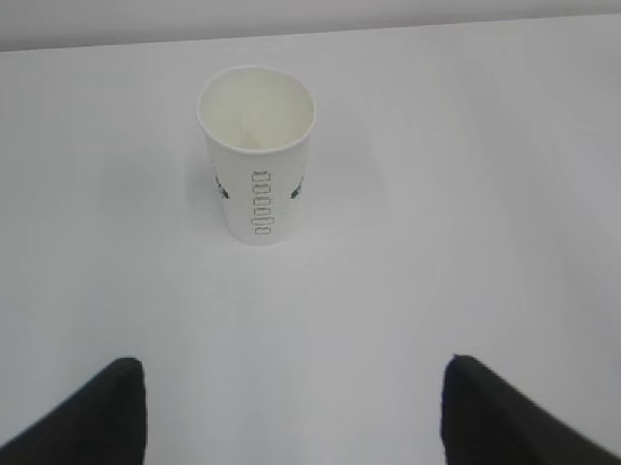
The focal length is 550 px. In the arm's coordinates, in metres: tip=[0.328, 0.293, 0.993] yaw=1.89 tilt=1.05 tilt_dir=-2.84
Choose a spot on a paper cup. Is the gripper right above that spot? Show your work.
Paper cup: at (257, 152)
Spot straight below the gripper: below the image
Offset right in the image ≈ -0.016 m
Offset up in the image ≈ 0.218 m
Image right, in the arm's axes = (cos(yaw), sin(yaw)) = (cos(1.89), sin(1.89)) = (-0.314, 0.949)
Image up, in the arm's axes = (-sin(yaw), cos(yaw)) = (-0.949, -0.314)
Move = offset right · image right + offset up · image up = -0.016 · (-0.314, 0.949) + 0.218 · (-0.949, -0.314) = (-0.202, -0.084) m
New position = tip + move = (0.328, 0.293) + (-0.202, -0.084) = (0.126, 0.209) m
Distance to move = √((-0.202)² + (-0.084)²) = 0.219 m
Lined up (within 0.02 m)? 0.219 ≥ 0.02, so no
